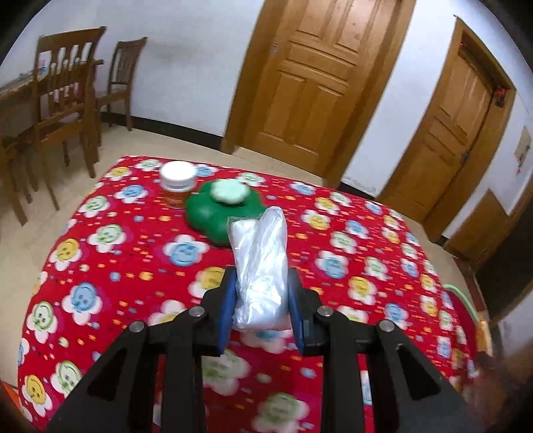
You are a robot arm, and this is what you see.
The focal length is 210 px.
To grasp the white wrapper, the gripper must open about 0.03 m.
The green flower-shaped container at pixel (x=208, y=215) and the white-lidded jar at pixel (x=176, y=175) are 0.06 m apart.
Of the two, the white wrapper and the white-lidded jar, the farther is the white-lidded jar.
